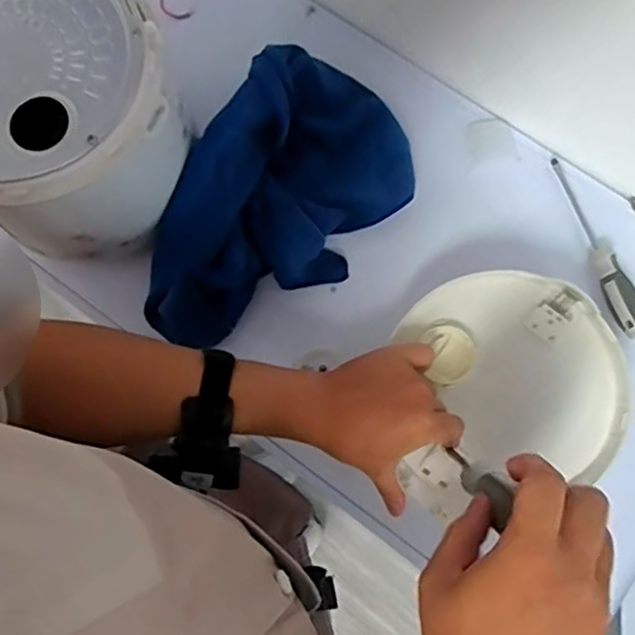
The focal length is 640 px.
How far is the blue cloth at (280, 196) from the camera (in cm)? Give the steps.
Edges: (359, 82), (176, 343)
True size ≈ 29.1 cm
Size in pixels = √((359 - 176)² + (343 - 82)²) = 319 px
Distance = focal length · true size / size in pixels = 640 · 29.1 / 319 = 58.4 cm
